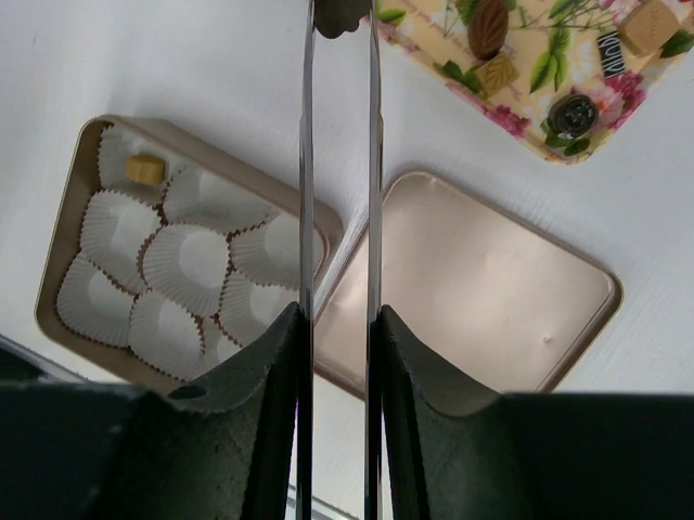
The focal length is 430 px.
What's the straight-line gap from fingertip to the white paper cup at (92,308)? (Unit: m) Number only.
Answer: 0.305
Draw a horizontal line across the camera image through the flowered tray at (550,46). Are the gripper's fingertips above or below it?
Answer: below
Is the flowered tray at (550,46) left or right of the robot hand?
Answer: right
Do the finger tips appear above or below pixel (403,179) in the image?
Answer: below
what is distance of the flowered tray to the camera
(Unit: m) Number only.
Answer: 0.264
